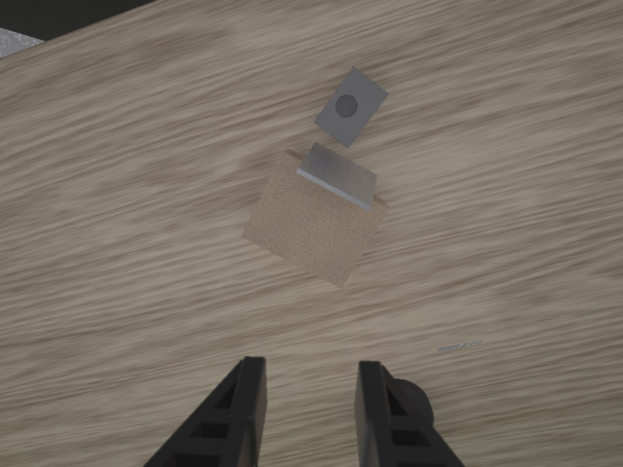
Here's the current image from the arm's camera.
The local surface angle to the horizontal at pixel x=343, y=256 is 0°.
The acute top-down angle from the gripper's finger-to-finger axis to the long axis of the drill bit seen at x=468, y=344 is 16°.
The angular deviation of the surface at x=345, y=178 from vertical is 18°.
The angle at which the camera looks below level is 74°.
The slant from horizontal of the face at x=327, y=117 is 0°.
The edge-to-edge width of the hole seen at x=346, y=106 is 0.021 meters.
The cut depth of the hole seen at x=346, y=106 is 0.011 meters.
